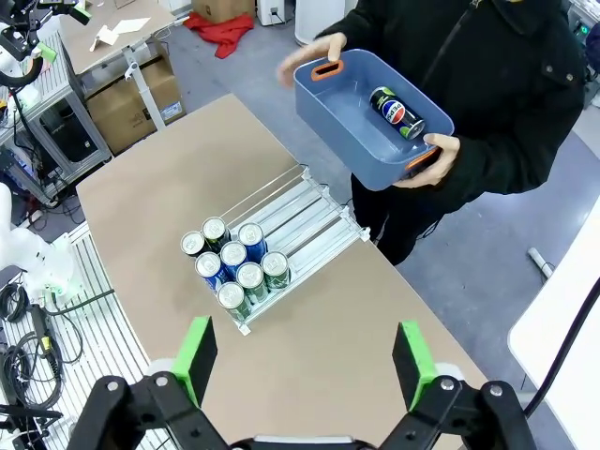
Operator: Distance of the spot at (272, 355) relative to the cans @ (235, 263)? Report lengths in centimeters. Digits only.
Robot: 22.4
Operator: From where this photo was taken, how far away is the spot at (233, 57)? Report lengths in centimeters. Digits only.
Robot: 241.9
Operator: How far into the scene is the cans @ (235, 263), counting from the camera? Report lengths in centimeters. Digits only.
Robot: 64.1
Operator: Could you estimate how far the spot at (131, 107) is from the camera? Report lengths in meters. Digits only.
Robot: 1.790
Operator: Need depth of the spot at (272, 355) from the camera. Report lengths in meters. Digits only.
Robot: 0.699
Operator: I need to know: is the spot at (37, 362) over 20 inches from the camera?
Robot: yes
